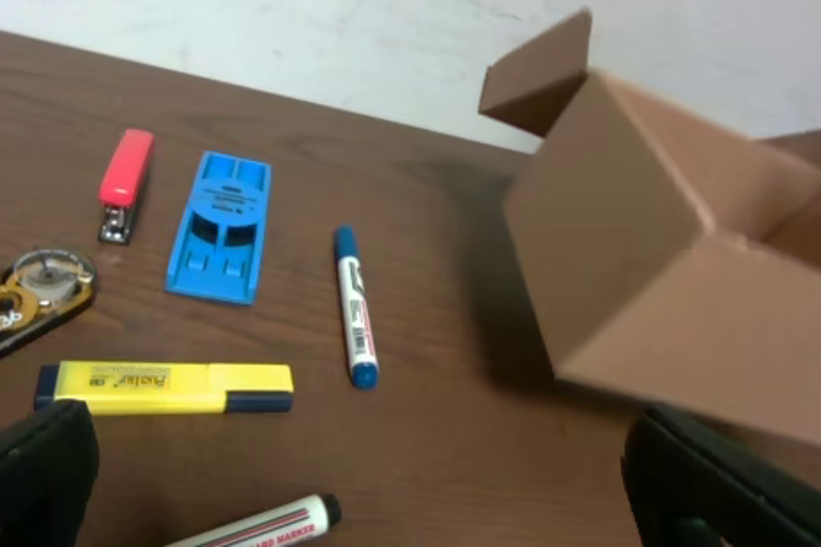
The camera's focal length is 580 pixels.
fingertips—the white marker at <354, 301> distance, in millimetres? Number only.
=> 259
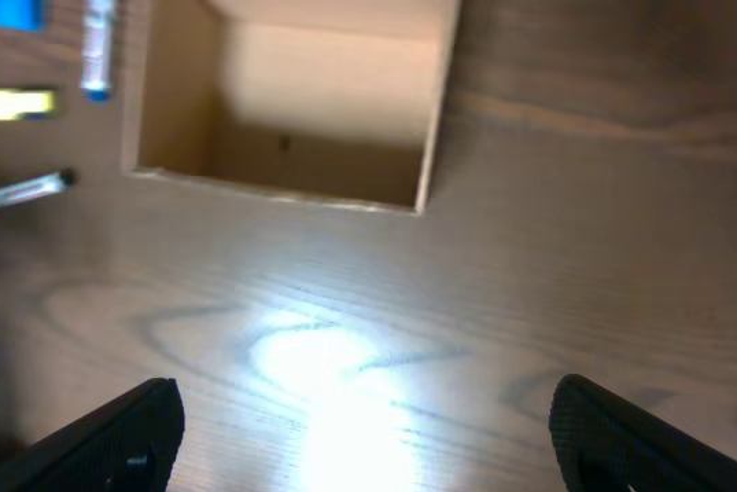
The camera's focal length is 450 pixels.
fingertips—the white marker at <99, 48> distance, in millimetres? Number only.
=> 403
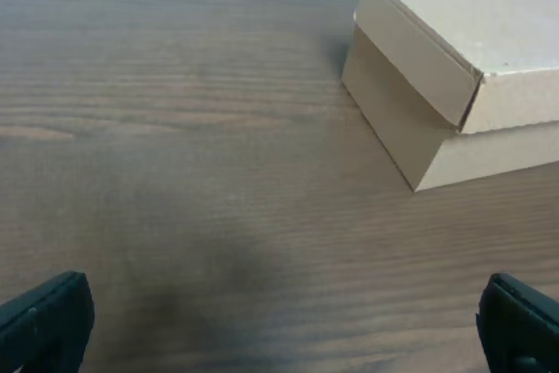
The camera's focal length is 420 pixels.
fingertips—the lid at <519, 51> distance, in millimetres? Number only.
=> 228
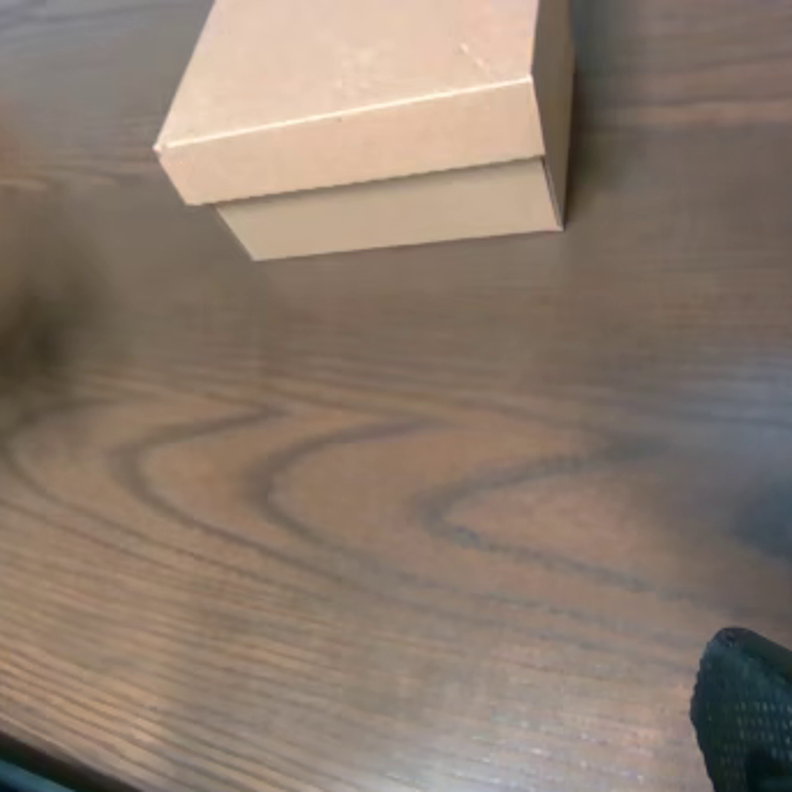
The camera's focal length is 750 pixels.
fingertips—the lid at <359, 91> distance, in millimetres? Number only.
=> 312
